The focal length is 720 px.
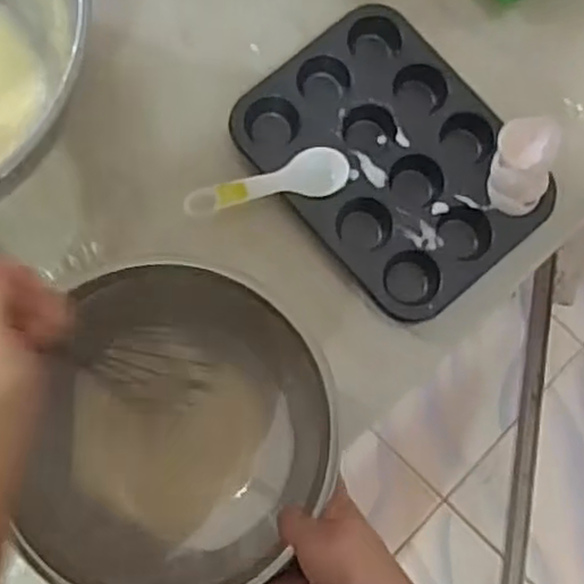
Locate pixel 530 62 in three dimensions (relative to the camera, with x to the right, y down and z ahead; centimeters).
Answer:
(22.0, -21.2, 69.1)

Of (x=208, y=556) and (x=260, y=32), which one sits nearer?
(x=208, y=556)

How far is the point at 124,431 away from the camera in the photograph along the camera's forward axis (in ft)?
1.856

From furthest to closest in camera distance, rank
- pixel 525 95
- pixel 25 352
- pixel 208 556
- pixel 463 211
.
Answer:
pixel 525 95 → pixel 463 211 → pixel 208 556 → pixel 25 352

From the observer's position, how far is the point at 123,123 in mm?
642

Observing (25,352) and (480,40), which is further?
(480,40)

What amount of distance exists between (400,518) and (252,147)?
2.885 ft

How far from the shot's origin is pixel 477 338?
1.336 m

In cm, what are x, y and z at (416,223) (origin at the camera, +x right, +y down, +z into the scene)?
(10.4, -5.6, 61.4)

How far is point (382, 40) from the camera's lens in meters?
0.651

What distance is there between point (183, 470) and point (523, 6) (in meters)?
0.530

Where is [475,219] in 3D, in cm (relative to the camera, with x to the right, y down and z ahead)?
(15.4, -6.0, 62.2)

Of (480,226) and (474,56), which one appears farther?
(474,56)

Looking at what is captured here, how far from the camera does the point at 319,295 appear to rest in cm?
61.9

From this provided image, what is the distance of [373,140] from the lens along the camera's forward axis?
64.3 cm

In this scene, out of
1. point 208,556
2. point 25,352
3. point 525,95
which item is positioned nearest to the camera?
point 25,352

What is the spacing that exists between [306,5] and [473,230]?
26.0 cm

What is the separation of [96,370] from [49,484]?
0.313 ft

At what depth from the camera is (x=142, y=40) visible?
65.5 cm

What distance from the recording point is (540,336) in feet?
4.237

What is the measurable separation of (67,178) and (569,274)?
3.203 feet

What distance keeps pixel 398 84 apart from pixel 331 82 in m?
0.059

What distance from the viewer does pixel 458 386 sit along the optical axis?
52.53 inches
